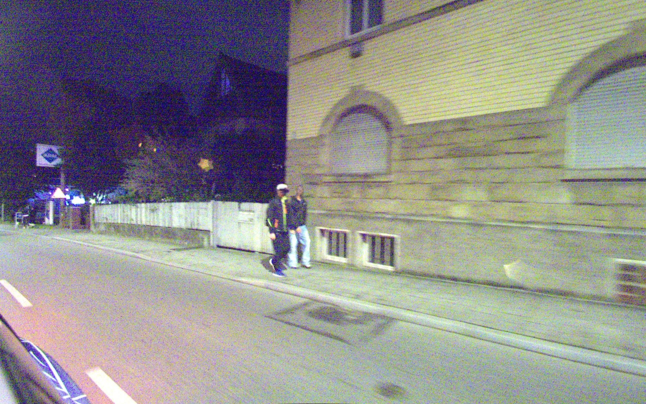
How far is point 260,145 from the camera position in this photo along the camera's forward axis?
22.3m

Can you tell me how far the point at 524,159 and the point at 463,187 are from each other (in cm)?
103

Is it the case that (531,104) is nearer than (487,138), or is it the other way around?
(531,104)

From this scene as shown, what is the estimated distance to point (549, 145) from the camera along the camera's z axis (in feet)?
16.7

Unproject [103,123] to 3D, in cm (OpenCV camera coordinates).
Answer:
(-1682, -588, 2637)

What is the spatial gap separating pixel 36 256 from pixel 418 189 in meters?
12.1

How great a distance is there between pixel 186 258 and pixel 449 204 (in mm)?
7122

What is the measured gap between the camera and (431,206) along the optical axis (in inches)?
248

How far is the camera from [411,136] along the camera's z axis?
657 cm

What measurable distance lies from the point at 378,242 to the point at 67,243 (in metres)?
14.8

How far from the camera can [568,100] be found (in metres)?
4.96

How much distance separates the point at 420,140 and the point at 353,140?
1727 millimetres

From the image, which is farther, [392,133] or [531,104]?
[392,133]

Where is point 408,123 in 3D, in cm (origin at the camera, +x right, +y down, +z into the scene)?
(179, -149, 665)

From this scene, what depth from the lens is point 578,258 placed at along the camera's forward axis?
4.79m

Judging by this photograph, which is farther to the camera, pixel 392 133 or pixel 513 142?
pixel 392 133

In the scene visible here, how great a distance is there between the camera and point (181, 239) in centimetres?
1236

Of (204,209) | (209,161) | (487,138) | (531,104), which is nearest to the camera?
(531,104)

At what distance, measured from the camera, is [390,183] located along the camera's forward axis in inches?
270

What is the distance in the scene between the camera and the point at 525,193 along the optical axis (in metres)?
5.28

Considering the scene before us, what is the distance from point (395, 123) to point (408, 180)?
3.82ft

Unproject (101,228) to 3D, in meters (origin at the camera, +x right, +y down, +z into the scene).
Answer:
(-11.84, 1.44, 18.34)

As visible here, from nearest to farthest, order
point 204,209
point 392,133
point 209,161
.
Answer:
point 392,133, point 204,209, point 209,161
